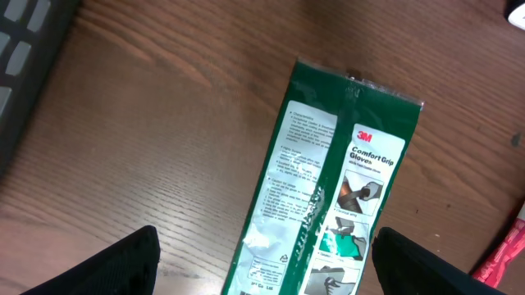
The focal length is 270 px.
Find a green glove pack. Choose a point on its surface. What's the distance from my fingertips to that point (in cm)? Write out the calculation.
Where the fingertips would meet: pixel (261, 242), depth ≈ 9.5 cm
Green glove pack: pixel (345, 125), depth ≈ 26.3 cm
Ahead = object depth − fingertip depth = 26.3 − 9.5 = 16.8 cm
Right of the fingertips ≈ 8.1 cm
Down from the fingertips ≈ -5.6 cm
Straight-line distance = √(ahead² + right² + down²) = √(16.8² + 8.1² + (-5.6)²) = 19.5 cm
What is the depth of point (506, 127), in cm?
29.8
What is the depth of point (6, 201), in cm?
24.8
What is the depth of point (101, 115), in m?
0.253
